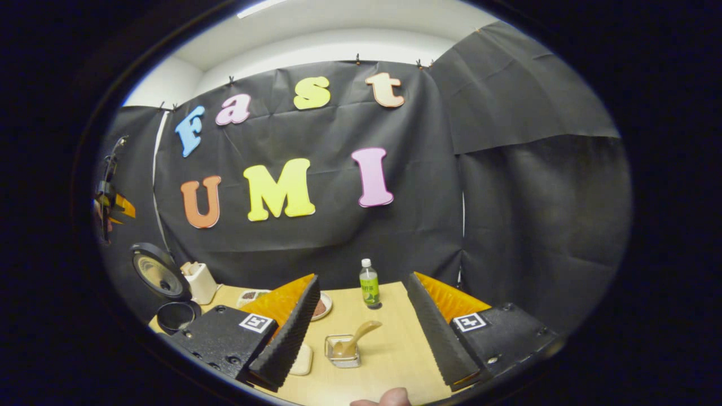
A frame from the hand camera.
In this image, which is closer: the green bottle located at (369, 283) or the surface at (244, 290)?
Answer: green bottle located at (369, 283)
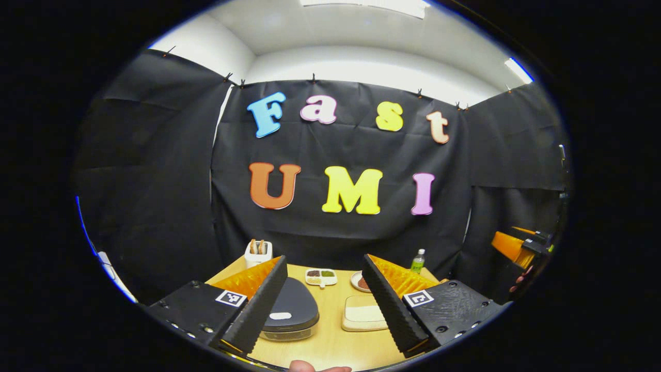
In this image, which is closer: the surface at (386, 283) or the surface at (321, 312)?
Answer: surface at (386, 283)
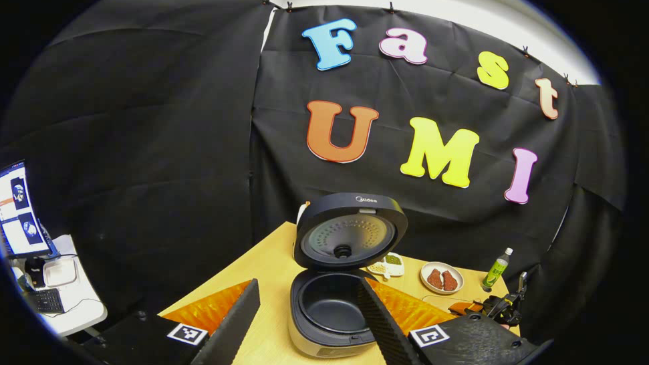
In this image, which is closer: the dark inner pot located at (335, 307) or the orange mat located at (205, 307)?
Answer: orange mat
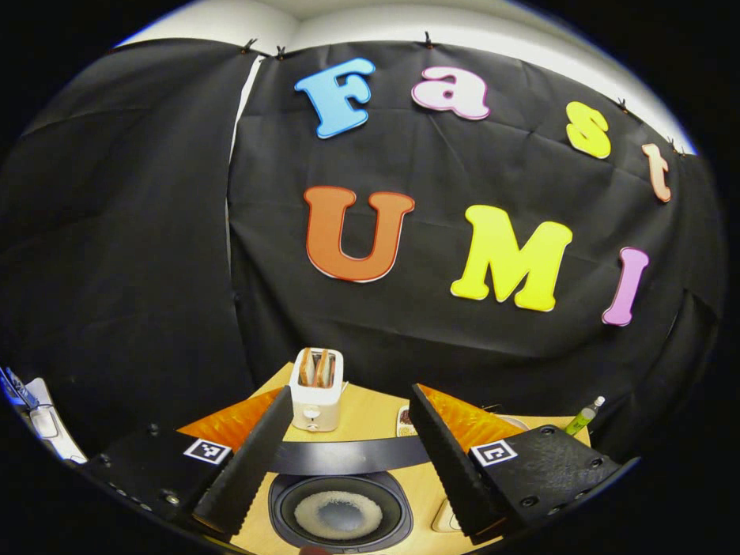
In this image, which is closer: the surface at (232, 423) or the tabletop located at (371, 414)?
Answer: surface at (232, 423)
